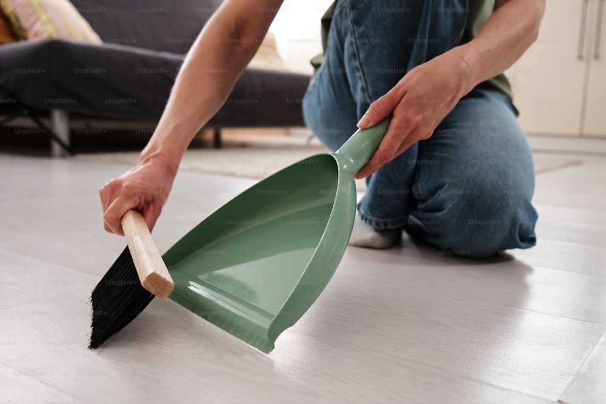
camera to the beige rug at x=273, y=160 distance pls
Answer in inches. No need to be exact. It's roughly 94 in from the lens.
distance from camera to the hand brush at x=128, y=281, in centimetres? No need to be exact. Maybe 84 cm.
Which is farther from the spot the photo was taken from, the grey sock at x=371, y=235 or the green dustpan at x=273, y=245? The grey sock, I'd say.
